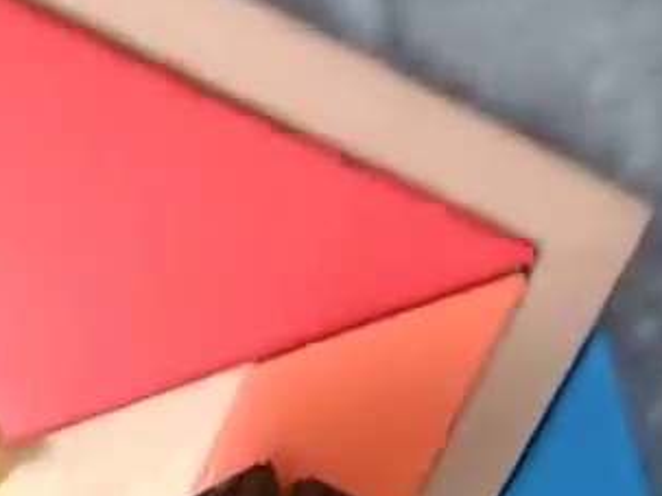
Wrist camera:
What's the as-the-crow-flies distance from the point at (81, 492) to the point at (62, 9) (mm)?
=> 59 millimetres
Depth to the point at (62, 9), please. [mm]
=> 112 millimetres
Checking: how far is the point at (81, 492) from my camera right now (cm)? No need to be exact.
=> 12 centimetres
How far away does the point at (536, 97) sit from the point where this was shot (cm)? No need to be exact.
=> 12 centimetres
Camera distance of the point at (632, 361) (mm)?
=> 126 millimetres
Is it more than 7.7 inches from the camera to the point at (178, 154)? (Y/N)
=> N
